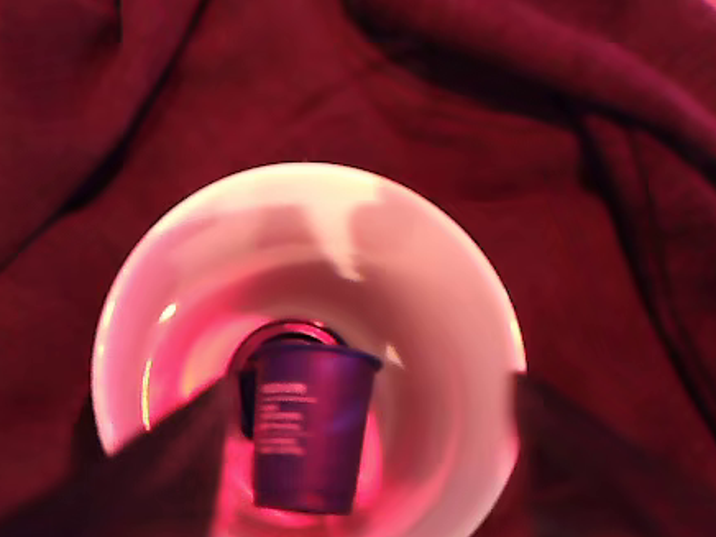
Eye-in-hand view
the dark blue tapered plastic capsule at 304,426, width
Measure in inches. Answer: 1.1 in
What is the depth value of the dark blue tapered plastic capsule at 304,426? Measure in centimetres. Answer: 17.2 cm
